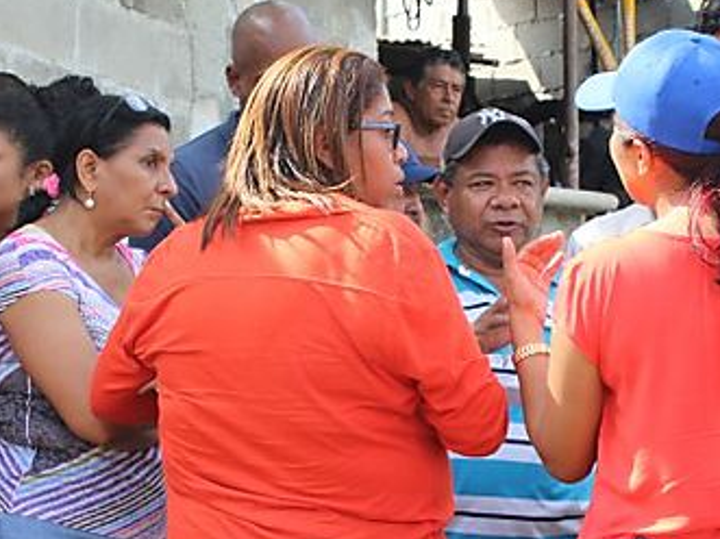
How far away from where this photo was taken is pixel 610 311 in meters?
3.05

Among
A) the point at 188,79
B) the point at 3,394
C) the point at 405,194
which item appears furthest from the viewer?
the point at 188,79

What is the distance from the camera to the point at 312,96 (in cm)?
330

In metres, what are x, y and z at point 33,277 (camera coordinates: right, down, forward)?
(-0.60, 0.01, 3.67)

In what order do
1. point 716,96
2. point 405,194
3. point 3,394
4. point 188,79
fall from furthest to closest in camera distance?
point 188,79, point 405,194, point 3,394, point 716,96

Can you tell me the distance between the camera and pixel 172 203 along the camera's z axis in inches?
184

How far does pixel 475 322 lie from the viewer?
3.82m

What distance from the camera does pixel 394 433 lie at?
3.24 metres

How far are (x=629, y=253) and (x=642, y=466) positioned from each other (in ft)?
1.07

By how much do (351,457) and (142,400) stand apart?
0.47 metres

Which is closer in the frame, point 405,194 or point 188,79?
point 405,194

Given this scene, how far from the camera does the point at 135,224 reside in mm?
3862

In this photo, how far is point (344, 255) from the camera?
10.5 feet

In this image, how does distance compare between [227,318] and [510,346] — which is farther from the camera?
[510,346]

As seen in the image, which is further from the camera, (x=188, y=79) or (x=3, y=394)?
(x=188, y=79)

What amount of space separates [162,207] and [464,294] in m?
0.66

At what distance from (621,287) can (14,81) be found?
1.91 meters

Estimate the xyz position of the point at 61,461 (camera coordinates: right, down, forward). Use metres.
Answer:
(-0.54, 0.35, 3.67)

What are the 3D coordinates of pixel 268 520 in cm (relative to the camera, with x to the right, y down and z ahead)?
(-15, 40, 320)

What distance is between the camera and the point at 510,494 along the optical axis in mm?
3978

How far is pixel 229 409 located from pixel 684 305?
74 centimetres

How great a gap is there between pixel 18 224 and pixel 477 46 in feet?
27.1

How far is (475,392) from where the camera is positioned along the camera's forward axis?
3218 millimetres
